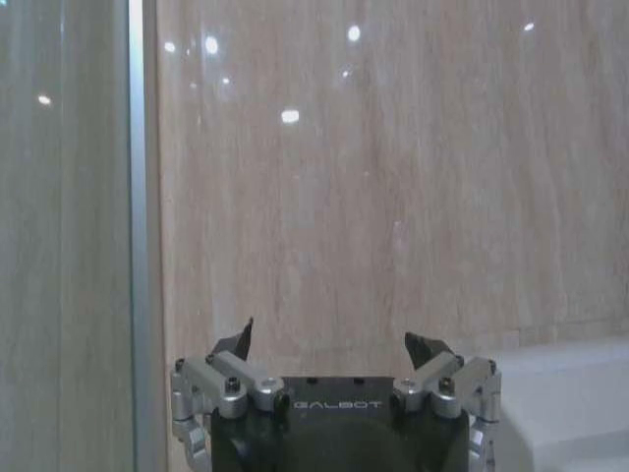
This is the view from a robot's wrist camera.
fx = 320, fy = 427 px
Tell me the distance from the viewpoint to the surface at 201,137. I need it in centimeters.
50.8 centimeters
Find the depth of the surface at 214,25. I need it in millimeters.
533 millimeters
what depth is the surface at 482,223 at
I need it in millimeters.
499 millimeters
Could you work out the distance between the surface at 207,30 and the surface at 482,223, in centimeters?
50.9 centimeters
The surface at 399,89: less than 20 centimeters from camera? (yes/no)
No
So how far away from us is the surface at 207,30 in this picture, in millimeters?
531 millimeters
